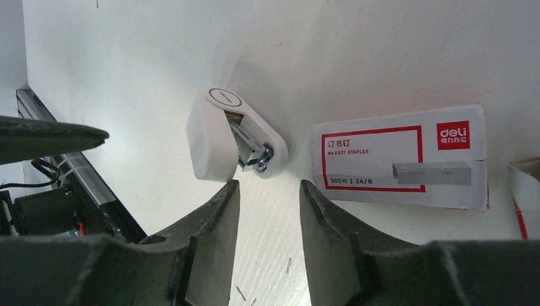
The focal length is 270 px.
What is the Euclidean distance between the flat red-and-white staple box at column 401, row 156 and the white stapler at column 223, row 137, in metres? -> 0.082m
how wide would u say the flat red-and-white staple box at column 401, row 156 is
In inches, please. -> 1.4in
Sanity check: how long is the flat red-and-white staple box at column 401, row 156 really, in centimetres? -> 6.6cm
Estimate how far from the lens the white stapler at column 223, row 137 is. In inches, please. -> 5.4in
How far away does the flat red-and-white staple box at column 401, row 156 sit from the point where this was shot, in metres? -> 0.108m
